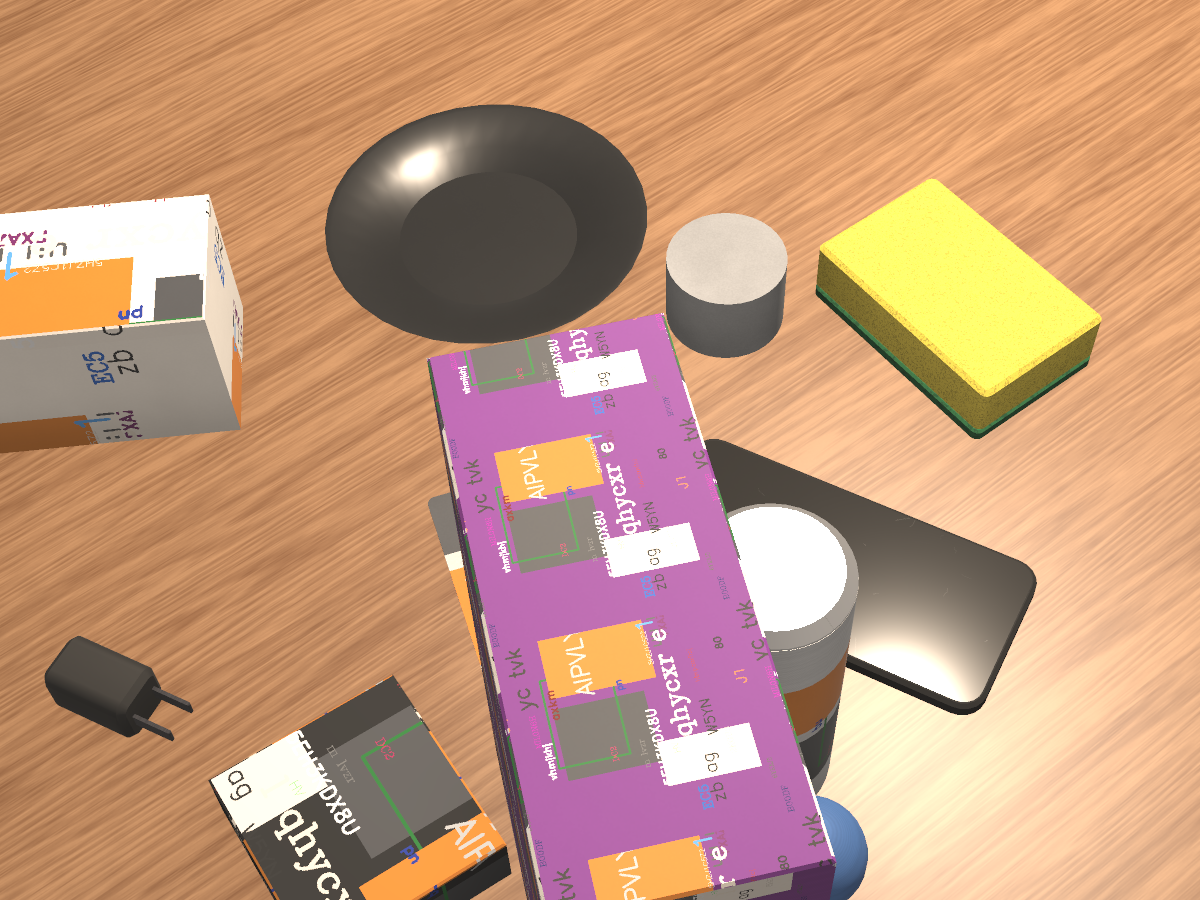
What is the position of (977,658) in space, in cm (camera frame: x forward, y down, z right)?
(67.8, 7.8, 14.2)

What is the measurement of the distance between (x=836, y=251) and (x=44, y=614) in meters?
0.356

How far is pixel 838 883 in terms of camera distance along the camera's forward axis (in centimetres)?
60.6

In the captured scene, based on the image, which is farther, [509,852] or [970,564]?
[970,564]

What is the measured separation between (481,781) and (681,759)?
26.9cm

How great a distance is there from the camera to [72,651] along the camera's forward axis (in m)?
0.674

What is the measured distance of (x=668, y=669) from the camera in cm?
42.2

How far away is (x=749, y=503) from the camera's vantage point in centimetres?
72.2

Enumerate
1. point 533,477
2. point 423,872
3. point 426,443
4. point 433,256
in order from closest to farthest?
point 533,477
point 423,872
point 426,443
point 433,256

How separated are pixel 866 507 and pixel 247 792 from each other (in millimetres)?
263

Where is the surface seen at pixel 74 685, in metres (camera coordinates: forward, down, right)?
(0.666, 0.087, -0.194)

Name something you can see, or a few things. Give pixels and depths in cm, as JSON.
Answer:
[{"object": "box", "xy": [362, 809], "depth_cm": 63.0}, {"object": "sponge", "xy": [956, 307], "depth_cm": 74.6}]

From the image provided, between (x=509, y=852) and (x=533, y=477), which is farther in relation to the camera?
(x=509, y=852)

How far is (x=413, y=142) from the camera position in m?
0.837

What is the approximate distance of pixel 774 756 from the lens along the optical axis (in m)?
0.408

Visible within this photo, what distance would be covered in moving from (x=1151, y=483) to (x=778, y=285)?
171 mm

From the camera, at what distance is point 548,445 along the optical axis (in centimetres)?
46.0

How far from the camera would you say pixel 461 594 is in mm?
710
